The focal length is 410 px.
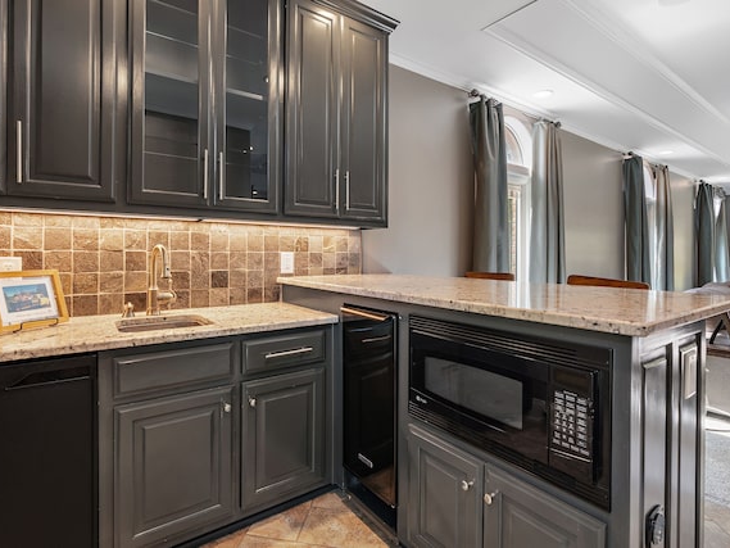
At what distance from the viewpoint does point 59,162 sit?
156 cm

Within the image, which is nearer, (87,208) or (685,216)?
(87,208)

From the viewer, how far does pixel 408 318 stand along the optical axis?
5.27 ft

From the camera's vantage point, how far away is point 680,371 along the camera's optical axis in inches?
47.1

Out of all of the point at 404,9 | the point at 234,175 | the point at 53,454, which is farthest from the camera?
the point at 404,9

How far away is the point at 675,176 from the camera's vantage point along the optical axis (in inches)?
277

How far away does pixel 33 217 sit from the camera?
1.78 m

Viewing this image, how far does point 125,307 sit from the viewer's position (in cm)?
193

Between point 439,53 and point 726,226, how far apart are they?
9035 mm

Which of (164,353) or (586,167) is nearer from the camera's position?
(164,353)

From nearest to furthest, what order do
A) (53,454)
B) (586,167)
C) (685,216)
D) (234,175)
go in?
(53,454), (234,175), (586,167), (685,216)

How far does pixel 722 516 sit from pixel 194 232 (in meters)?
2.99

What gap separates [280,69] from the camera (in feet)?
6.94

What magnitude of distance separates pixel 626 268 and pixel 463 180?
3.19 meters

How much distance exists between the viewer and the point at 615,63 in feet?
10.5

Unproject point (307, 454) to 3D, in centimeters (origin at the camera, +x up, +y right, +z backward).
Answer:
(-87, -28, -196)

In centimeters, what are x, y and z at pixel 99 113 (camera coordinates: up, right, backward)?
(66, -110, -164)

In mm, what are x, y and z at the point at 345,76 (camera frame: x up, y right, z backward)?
(1146, -114, -2355)

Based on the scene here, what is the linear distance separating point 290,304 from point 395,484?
45.0 inches

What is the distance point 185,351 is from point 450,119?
9.21ft

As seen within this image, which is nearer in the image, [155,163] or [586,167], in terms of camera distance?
[155,163]

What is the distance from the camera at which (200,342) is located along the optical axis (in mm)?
1636

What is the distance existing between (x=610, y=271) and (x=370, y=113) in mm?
4194
